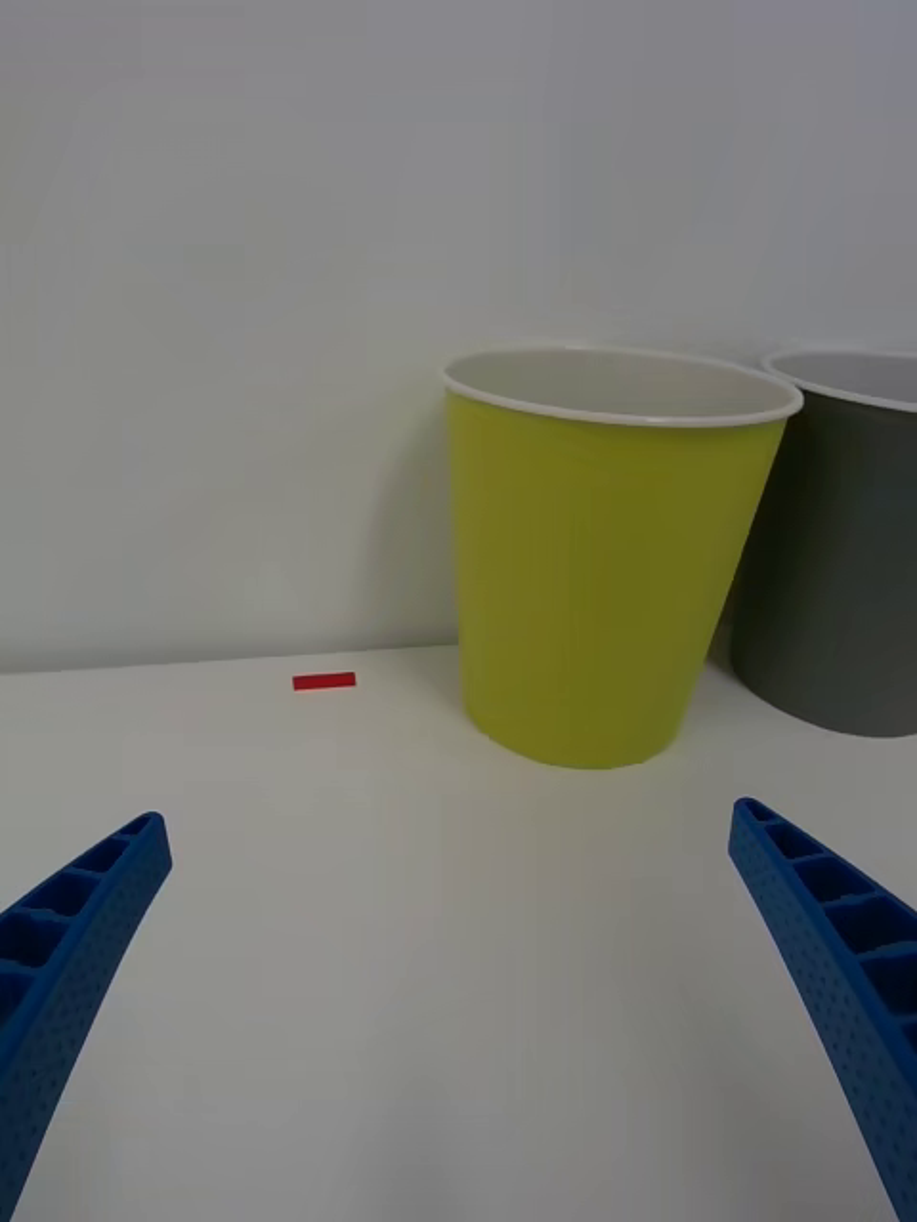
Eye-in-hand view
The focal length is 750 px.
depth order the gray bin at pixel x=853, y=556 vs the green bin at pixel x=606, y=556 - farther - the gray bin
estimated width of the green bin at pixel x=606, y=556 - 17 centimeters
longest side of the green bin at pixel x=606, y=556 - 28 centimeters
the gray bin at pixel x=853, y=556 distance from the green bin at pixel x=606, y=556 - 18 centimeters
